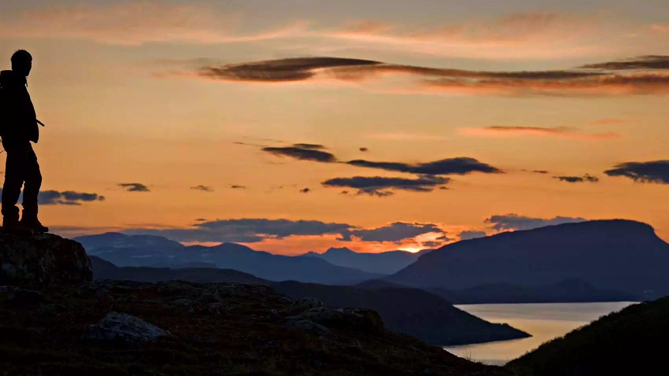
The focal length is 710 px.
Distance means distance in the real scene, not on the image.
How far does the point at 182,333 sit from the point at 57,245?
36.0 feet

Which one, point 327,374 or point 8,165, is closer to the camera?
point 327,374

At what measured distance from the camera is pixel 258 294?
33.2 meters

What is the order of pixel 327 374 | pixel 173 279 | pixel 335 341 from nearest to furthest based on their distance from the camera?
pixel 327 374
pixel 335 341
pixel 173 279

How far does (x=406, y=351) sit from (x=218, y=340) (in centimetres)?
655

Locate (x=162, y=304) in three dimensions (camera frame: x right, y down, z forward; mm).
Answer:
(-6552, 4439, 27122)

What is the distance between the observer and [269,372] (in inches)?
699

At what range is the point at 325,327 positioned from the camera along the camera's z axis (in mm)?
24656

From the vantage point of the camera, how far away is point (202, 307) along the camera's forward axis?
89.4ft

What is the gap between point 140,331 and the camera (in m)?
19.8

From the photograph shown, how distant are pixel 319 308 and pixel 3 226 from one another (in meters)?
13.7

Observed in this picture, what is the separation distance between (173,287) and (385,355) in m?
12.7

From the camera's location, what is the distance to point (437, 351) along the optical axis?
1008 inches

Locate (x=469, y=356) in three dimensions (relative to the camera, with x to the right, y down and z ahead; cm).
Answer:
(509, 638, 2697)

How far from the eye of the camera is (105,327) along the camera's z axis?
19279 mm

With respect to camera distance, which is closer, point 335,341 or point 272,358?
point 272,358

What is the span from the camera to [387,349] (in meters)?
23.9

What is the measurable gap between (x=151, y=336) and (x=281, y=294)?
50.4 ft

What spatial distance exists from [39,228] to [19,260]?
2694 mm

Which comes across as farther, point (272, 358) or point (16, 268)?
point (16, 268)

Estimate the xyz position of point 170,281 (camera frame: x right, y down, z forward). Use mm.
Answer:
(-7799, 4461, 33750)

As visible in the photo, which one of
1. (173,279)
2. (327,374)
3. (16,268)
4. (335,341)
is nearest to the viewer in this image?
(327,374)

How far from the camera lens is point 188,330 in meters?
22.3
